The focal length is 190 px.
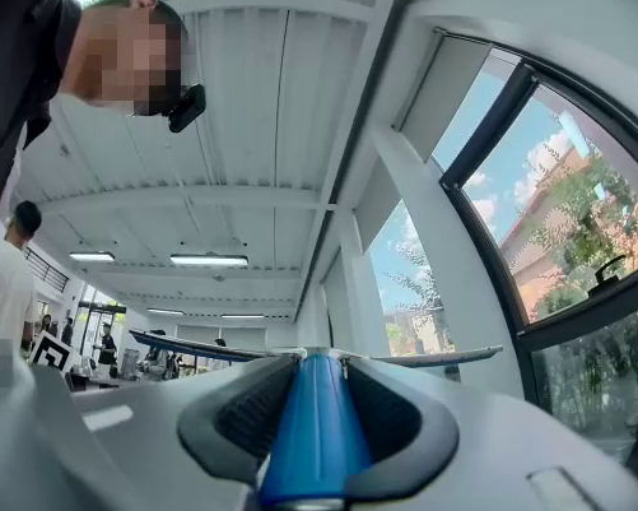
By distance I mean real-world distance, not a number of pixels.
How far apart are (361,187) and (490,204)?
1172mm

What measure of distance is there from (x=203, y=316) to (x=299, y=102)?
437.0 cm

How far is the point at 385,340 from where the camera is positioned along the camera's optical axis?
4.271 ft

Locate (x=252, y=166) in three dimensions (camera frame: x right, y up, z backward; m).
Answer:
(-0.670, 0.907, -1.814)

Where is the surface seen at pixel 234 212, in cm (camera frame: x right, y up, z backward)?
(-105.4, 54.9, -229.2)

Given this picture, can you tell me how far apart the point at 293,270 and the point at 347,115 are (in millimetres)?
2873

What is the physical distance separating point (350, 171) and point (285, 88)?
0.879 m

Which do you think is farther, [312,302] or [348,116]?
[312,302]

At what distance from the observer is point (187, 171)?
5.656 feet

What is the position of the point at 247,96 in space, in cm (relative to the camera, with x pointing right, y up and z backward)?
(-56.4, 126.2, -123.7)

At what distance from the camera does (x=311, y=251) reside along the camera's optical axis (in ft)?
9.416

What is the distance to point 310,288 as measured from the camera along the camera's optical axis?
137.39 inches

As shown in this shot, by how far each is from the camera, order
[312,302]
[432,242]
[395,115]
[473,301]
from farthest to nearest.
[312,302] → [395,115] → [432,242] → [473,301]

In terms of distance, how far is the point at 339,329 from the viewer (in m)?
2.531

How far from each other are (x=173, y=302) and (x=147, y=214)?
2.396m

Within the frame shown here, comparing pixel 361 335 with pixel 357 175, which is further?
pixel 357 175

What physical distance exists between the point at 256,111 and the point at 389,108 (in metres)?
1.039

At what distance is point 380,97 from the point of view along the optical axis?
107.7 cm

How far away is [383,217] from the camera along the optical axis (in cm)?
136.8

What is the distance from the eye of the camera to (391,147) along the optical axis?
3.425 ft

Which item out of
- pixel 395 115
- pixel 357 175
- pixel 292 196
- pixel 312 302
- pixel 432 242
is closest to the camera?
pixel 432 242

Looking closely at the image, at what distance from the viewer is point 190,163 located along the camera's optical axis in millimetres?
1659

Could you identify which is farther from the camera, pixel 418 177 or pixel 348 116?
pixel 348 116
